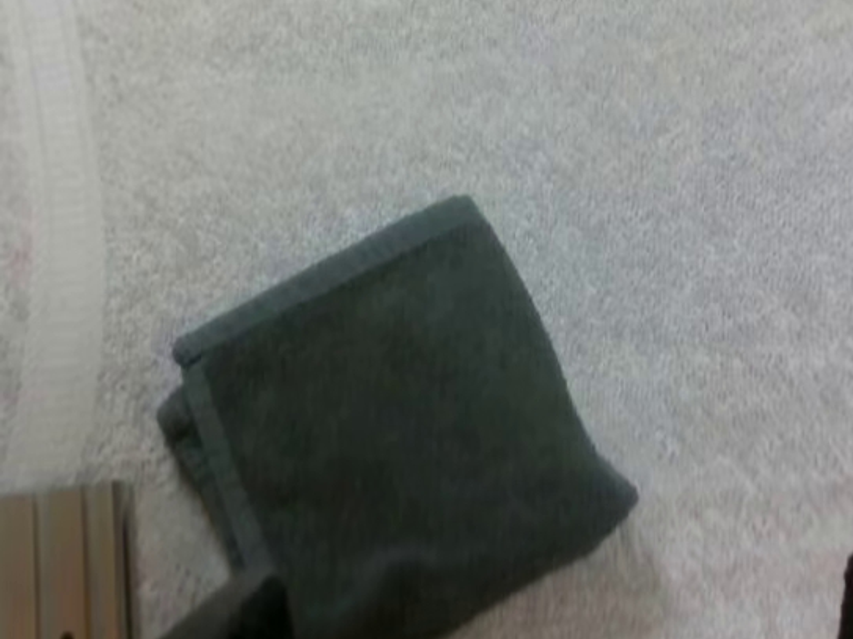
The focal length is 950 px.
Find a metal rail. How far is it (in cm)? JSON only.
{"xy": [65, 586], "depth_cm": 36.6}
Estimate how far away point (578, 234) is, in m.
0.392
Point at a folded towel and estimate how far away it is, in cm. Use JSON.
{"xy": [395, 446], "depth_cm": 35.8}
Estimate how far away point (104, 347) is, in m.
0.396
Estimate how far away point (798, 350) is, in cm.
37.5
